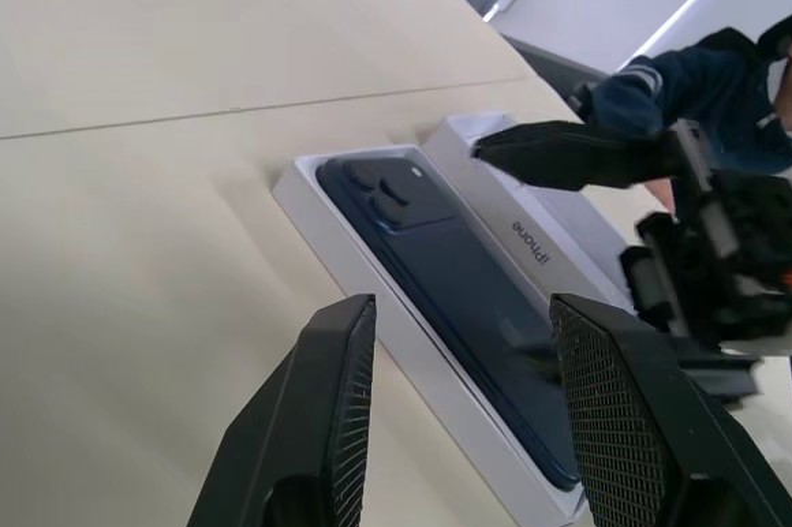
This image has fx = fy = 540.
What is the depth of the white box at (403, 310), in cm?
20.3
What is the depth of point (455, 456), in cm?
20.0
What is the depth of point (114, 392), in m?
0.144
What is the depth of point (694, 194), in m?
0.182
